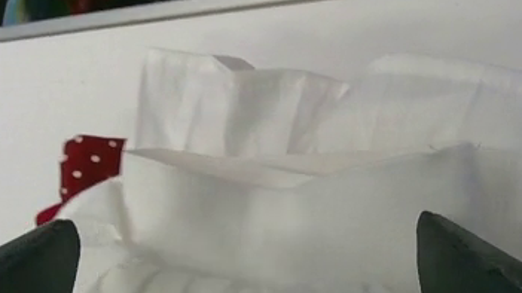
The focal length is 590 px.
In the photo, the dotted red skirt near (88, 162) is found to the left of the gripper.
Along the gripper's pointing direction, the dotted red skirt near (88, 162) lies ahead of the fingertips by 99 millimeters.
